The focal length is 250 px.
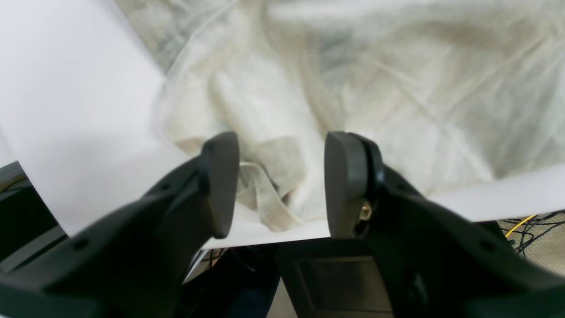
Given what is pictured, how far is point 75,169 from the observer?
0.234 metres

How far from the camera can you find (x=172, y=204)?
0.076 m

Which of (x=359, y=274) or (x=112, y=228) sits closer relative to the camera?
(x=112, y=228)

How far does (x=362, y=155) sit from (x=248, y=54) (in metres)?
0.099

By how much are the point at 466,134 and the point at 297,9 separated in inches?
4.26

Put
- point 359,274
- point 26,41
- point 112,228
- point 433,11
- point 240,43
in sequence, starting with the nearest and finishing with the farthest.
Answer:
point 112,228 < point 433,11 < point 240,43 < point 26,41 < point 359,274

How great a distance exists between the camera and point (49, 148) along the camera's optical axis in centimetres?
23.3

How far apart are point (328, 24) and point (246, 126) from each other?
0.248ft

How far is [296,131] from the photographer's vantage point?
157 millimetres

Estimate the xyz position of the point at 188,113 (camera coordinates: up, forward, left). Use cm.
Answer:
(3.2, 17.6, 6.6)

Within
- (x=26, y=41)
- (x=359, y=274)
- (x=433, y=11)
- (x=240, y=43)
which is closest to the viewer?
(x=433, y=11)

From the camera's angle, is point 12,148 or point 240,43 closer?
point 240,43

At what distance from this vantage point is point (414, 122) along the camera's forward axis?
13.0 cm

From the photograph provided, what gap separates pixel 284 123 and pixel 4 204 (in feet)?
3.219

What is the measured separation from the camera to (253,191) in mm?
182

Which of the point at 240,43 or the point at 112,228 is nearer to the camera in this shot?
the point at 112,228

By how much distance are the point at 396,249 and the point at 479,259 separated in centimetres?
2.9

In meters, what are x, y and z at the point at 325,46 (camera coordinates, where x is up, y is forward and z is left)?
(0.060, 0.132, -0.023)

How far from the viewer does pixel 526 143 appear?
0.377 feet

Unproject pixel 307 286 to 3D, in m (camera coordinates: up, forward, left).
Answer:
(-0.316, 0.602, -0.063)

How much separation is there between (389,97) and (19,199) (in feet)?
3.424

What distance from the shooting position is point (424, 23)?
112mm

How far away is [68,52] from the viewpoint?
19.0 cm
